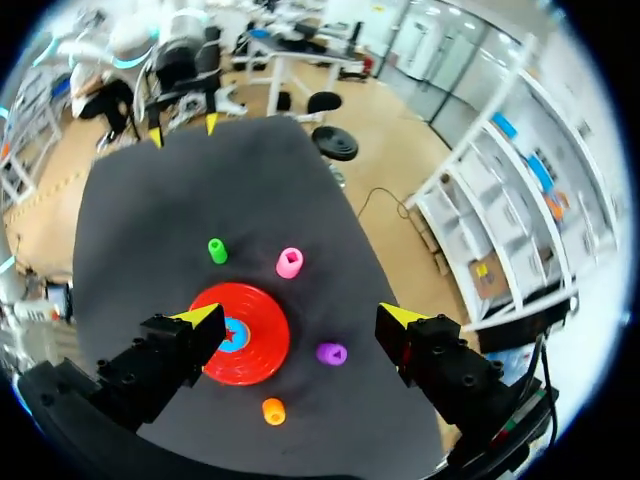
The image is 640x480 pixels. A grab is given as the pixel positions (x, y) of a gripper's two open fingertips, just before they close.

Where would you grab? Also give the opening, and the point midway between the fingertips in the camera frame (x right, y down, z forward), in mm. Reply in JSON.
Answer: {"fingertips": [[273, 258], [304, 272]], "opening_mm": 58, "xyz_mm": [-32, 54, 354]}

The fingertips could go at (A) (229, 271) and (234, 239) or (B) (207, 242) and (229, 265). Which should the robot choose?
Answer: B

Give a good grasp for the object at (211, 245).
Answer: [[206, 258], [230, 248]]

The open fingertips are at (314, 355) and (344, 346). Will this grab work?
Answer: Yes

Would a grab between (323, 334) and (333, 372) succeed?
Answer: Yes

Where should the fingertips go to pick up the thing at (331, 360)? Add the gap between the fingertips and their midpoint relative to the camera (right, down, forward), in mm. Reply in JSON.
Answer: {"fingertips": [[326, 368], [333, 337]], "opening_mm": 54, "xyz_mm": [35, 193, 300]}

